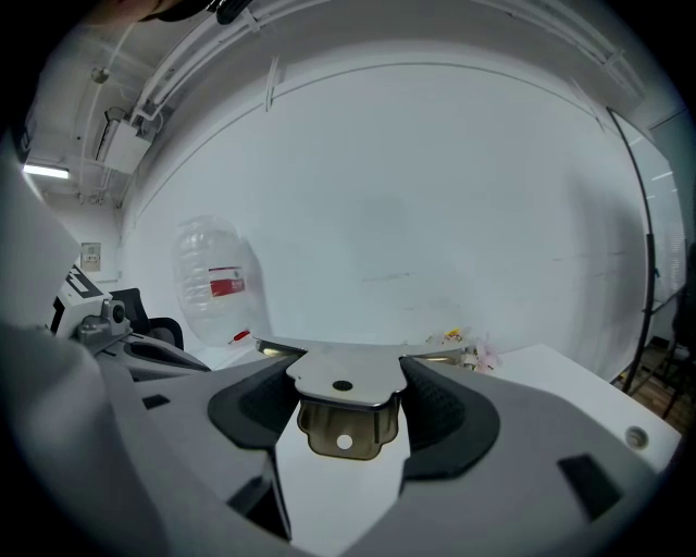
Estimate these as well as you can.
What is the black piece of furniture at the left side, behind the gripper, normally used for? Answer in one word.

Sitting

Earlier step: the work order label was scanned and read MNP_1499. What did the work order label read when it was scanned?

It read MNP_1499.

Tell me the distance from the viewpoint to the point at x=342, y=393. Measure in m. Roughly is fine.

The camera sees the point at x=342, y=393 at a depth of 0.06 m.

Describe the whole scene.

A gripper with dark pads fills the lower part of a fisheye view, with a metal-looking piece between its jaws. Beyond it are a white surface, a large clear bottle with a red label, and a plain white wall. Pipes run along the ceiling, and a glossy board on a dark frame stands at the right.

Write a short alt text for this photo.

A fisheye view over a gripper facing a white wall, with a large clear plastic bottle standing on the left.

